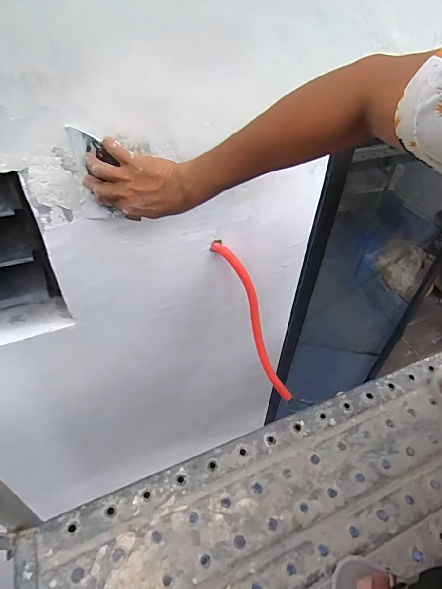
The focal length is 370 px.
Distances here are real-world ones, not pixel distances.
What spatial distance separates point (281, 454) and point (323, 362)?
6.558 feet

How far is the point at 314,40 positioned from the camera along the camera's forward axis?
51.3 centimetres

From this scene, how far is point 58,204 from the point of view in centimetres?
57.5

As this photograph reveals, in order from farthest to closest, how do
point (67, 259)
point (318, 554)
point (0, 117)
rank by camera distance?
point (67, 259) > point (318, 554) > point (0, 117)

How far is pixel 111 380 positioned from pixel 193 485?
56.6 centimetres

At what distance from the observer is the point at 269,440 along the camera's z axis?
2.099 feet

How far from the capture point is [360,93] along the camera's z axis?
1.105 feet

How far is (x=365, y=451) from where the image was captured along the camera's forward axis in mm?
628

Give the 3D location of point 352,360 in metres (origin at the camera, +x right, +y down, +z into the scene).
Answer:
(0.899, 0.441, 2.549)

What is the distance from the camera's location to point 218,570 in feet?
1.743

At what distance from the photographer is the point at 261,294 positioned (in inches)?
36.93

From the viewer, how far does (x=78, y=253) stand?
0.659 m

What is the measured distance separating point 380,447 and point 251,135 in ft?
1.770

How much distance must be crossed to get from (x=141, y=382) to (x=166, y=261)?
1.837 feet

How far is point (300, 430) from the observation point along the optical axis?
65.0cm

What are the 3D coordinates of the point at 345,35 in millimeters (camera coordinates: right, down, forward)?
(190, -396, 526)

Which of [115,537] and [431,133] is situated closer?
[431,133]

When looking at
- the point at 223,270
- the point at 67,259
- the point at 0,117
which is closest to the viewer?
the point at 0,117

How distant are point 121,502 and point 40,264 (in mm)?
426

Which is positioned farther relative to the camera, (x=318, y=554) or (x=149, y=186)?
(x=318, y=554)

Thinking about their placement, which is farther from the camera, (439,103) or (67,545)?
(67,545)

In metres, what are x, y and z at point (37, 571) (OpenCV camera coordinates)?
(-0.232, 0.350, 0.530)

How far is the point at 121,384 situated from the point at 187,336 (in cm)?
28.0
